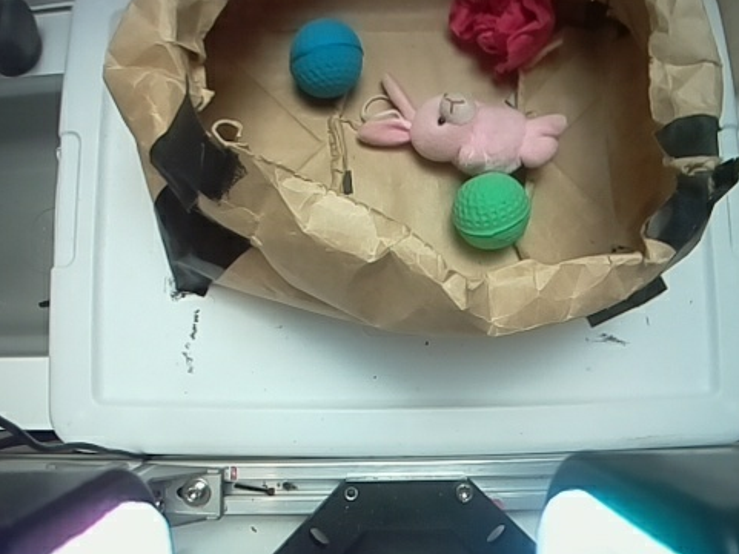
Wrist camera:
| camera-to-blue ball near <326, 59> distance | 318 mm. |
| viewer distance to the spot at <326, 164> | 334 mm. |
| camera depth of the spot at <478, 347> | 326 mm. |
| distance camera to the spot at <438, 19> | 355 mm. |
